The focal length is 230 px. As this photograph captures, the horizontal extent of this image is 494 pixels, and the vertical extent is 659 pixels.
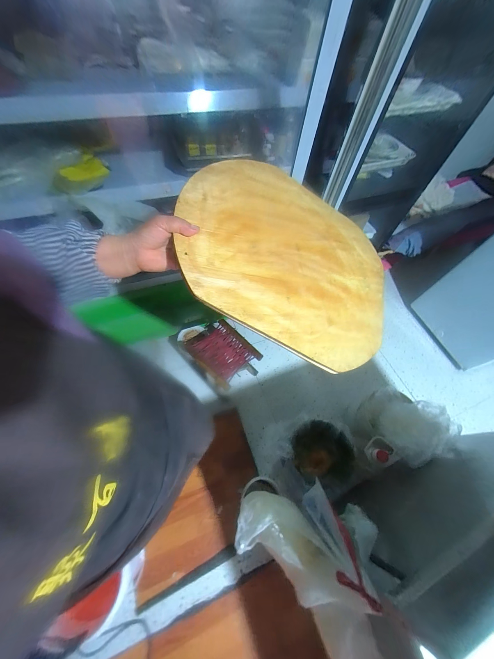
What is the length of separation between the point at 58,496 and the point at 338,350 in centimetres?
34.4

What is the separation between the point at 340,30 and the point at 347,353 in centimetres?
55.4

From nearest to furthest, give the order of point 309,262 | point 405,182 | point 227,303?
1. point 227,303
2. point 309,262
3. point 405,182

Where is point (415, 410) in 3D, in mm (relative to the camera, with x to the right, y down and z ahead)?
(584, 281, 797)

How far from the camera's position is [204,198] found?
34.8 cm

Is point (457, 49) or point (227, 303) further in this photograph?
point (457, 49)

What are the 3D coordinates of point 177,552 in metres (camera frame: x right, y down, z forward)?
(-0.237, 0.762, 0.786)

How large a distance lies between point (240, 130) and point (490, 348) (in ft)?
4.251

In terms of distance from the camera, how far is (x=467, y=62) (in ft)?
2.184

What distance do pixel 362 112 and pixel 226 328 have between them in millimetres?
791

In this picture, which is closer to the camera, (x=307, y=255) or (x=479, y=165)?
(x=307, y=255)

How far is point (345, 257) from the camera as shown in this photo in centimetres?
43.2

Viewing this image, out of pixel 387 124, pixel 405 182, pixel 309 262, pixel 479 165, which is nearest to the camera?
pixel 309 262

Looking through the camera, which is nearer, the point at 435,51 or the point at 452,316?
the point at 435,51

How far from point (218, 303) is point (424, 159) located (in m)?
0.942

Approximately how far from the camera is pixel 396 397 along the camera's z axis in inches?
33.92

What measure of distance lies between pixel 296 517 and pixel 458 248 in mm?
1420

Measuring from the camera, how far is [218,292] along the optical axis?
1.014ft

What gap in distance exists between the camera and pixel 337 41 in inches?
16.17

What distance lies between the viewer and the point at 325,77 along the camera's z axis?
0.453 meters

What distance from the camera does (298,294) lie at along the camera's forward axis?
1.189ft

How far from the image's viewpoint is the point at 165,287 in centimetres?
81.4

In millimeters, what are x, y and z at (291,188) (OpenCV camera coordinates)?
(87, -273, 444)
